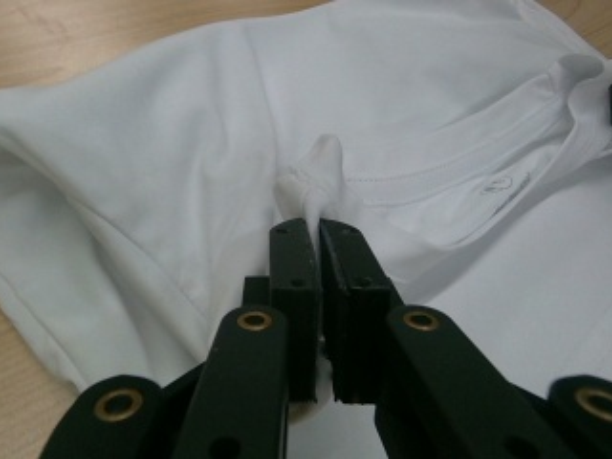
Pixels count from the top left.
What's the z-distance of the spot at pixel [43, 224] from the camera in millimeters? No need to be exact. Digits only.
111
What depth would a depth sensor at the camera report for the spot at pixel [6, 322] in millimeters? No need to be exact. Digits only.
109
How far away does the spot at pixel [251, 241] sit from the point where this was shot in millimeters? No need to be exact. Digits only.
112
